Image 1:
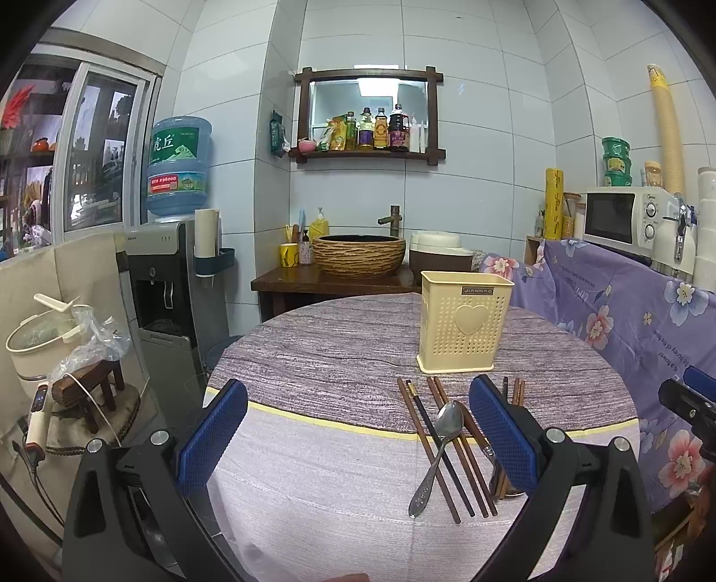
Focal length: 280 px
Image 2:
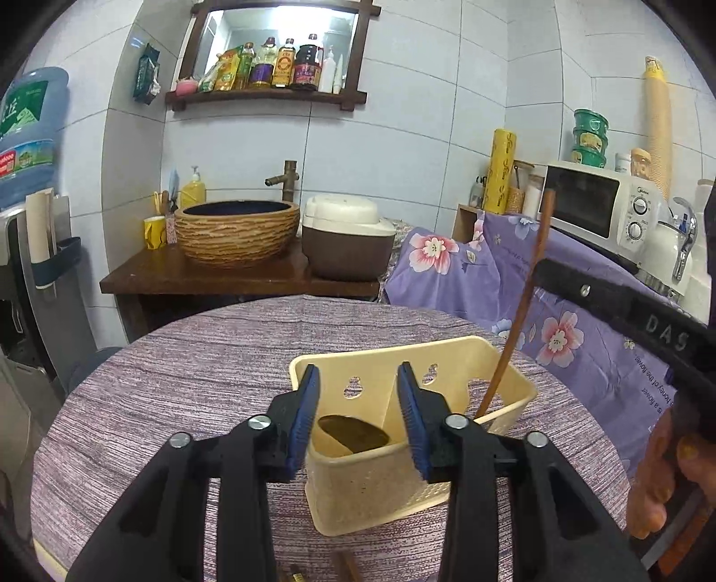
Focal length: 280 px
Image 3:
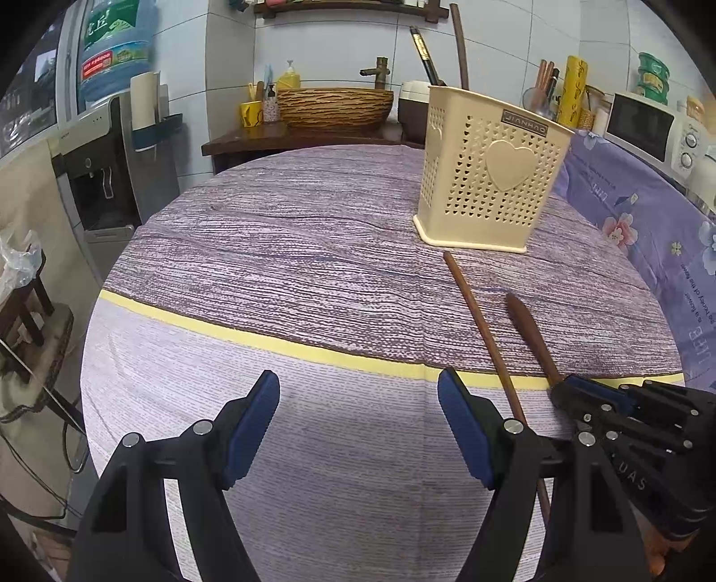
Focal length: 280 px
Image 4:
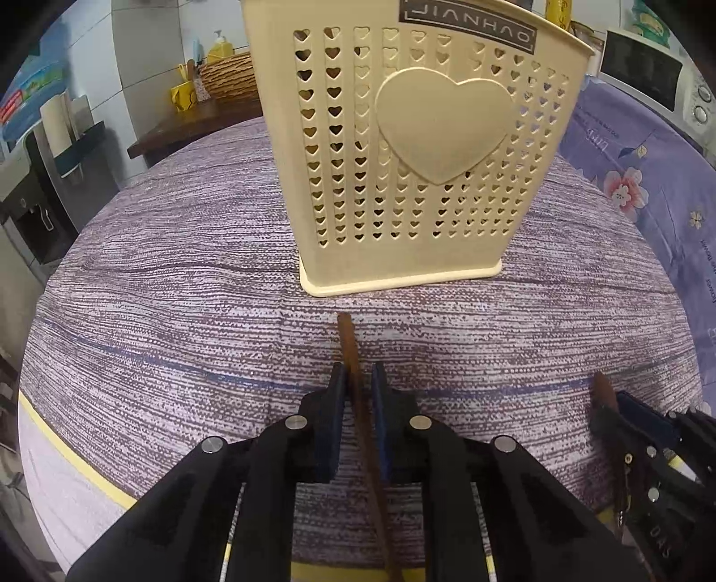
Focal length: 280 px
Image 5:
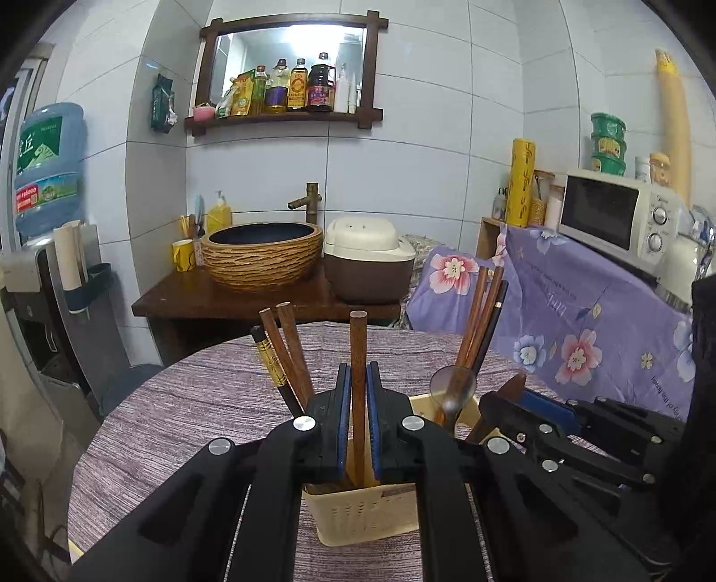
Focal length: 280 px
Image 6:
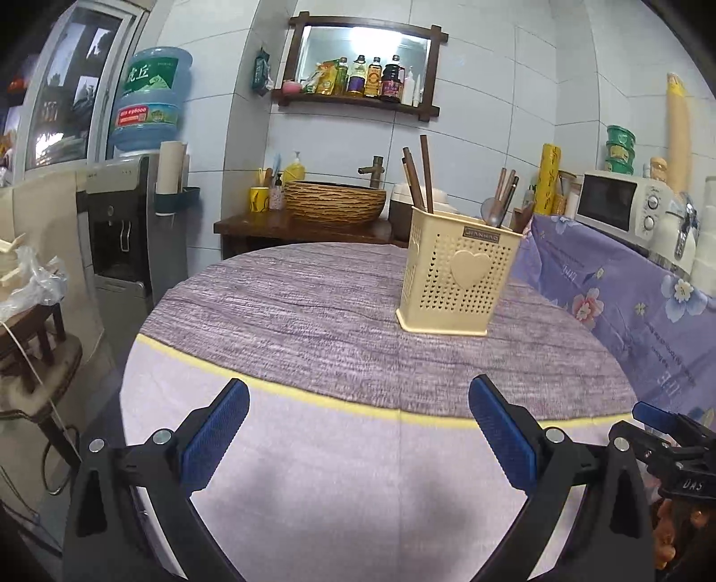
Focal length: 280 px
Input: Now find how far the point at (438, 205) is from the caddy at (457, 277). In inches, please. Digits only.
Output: 21.5
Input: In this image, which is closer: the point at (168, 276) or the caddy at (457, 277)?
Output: caddy at (457, 277)
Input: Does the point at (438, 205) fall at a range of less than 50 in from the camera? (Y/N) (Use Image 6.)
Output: Y
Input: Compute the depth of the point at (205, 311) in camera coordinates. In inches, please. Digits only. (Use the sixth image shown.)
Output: 12.9
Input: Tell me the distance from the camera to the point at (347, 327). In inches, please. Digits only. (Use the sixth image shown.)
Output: 13.6
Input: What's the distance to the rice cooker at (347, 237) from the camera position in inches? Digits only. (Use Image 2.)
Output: 23.6
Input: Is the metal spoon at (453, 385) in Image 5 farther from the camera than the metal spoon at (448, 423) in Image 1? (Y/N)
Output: N
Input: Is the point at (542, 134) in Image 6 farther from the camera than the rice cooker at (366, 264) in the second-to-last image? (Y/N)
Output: Y
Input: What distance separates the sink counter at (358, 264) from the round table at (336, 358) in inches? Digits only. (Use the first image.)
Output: 22.3
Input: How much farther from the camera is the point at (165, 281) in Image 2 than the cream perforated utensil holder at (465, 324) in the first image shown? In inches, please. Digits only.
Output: 6.5
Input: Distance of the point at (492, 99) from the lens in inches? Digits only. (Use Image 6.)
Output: 38.9
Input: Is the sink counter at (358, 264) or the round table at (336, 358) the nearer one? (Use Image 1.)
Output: round table
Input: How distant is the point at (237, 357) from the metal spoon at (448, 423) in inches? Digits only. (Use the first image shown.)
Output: 14.3
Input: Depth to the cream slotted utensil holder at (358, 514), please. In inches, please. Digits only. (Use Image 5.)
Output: 5.9
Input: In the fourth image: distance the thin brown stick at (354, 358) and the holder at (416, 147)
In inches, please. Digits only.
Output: 3.9
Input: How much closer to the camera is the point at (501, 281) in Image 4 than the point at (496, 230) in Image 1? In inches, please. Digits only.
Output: 44.6
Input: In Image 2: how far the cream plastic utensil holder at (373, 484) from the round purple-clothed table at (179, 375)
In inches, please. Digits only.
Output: 12.2
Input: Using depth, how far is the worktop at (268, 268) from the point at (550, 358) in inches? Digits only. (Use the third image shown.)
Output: 9.3
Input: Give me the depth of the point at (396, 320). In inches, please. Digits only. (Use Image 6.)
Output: 15.1
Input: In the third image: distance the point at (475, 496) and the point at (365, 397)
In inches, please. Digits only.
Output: 3.3
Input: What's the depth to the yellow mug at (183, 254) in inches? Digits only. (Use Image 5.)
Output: 33.4
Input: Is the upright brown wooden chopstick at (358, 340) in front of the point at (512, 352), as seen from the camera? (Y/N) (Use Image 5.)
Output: Y
